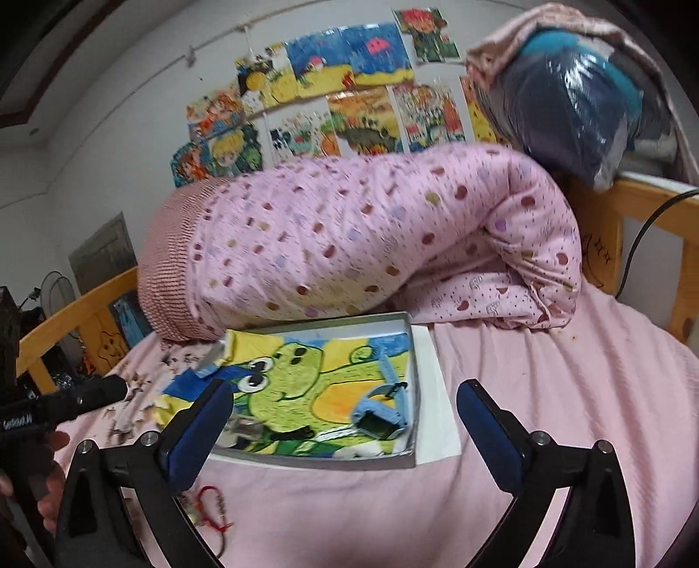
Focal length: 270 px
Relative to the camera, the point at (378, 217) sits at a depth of 33.4 centimeters.
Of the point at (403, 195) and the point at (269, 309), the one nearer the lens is the point at (403, 195).
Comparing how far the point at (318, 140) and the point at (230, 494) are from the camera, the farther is the point at (318, 140).
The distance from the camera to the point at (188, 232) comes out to 49.2 centimeters.
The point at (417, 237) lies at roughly 32.8 centimeters from the camera.
